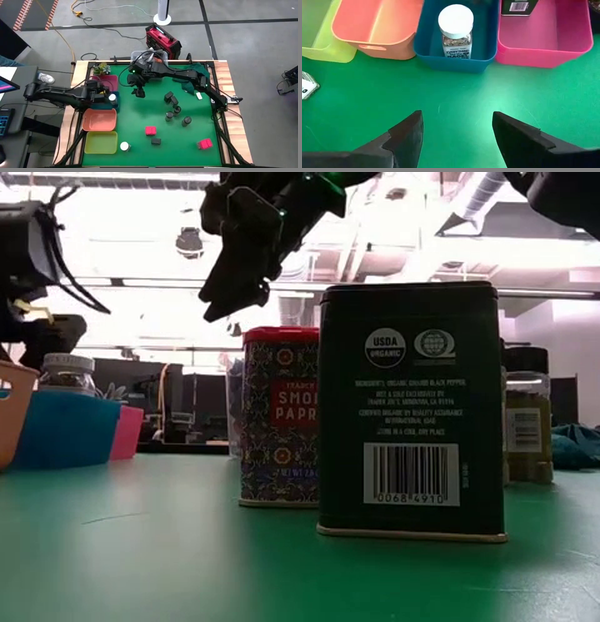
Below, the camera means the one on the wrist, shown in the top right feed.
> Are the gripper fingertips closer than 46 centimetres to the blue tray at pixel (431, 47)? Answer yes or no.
Yes
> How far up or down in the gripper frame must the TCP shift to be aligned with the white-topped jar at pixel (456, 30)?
Up: 5.5 centimetres
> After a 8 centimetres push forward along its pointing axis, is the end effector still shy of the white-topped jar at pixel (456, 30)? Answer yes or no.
Yes
